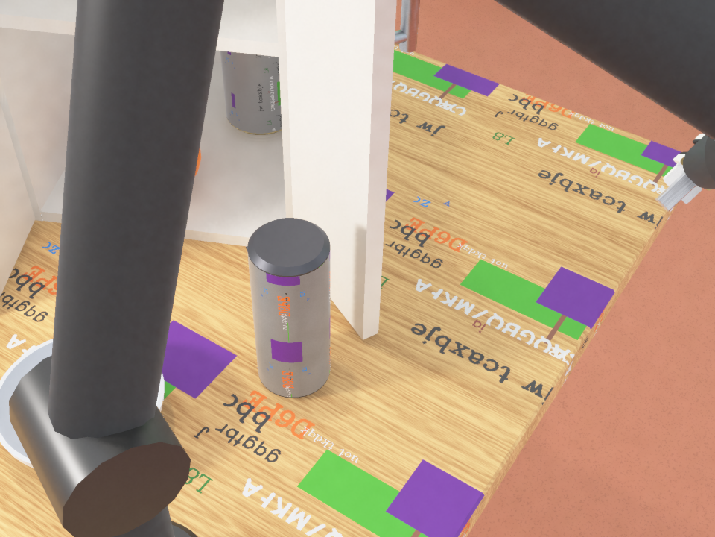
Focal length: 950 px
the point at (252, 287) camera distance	61.9 centimeters
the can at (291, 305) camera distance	60.9 centimeters
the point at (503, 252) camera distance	79.4 centimeters
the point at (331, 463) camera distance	64.8 centimeters
